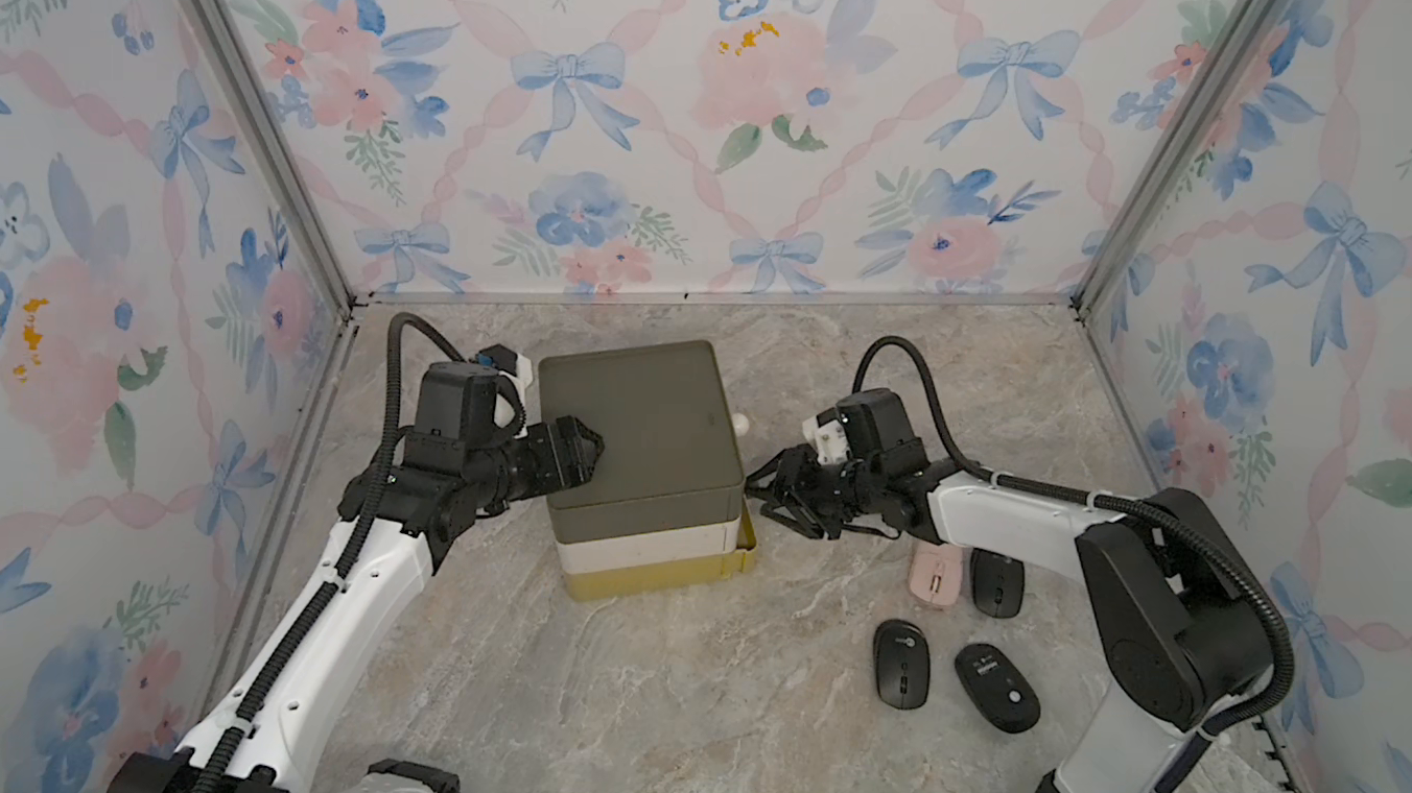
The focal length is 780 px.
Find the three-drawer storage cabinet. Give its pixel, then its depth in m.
(663, 502), 0.773 m
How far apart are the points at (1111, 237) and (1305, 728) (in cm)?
67.5
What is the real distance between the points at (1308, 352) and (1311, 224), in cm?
13.8
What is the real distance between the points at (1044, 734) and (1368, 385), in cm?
47.8
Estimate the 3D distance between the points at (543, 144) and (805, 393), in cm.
50.7
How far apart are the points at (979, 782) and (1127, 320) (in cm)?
74.4
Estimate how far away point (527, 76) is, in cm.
99.4
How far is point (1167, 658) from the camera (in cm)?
47.8
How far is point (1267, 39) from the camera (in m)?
0.905
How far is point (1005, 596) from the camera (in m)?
0.905
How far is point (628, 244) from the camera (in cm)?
119.9
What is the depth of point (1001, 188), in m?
1.122
